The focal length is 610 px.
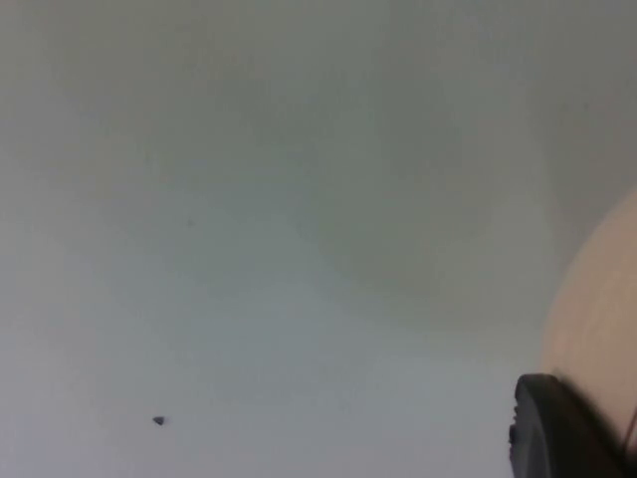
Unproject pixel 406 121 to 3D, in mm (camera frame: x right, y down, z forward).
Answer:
(28, -43, 207)

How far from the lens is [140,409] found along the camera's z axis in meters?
0.22

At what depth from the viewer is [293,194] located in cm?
21.3

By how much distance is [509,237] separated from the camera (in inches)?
8.68

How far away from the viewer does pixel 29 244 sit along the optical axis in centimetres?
20.7

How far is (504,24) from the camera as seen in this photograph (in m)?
0.21

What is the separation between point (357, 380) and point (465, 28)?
0.13m

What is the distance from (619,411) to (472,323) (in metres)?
0.13

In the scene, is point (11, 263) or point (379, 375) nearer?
point (11, 263)

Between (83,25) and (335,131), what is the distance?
0.285ft

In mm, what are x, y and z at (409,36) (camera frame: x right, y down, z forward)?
(29, -71, 203)

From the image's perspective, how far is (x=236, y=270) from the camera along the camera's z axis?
0.709ft

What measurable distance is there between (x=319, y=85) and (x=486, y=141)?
0.197 feet

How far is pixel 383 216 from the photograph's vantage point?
0.22m

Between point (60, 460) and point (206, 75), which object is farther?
point (60, 460)

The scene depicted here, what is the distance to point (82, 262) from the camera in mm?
210

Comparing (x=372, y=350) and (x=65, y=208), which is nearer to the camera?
(x=65, y=208)

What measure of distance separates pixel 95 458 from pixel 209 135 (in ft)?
0.41

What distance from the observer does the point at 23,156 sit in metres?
0.20

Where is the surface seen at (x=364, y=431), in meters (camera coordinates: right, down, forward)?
(0.016, 0.069, 0.233)

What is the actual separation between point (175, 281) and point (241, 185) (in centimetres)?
4.1
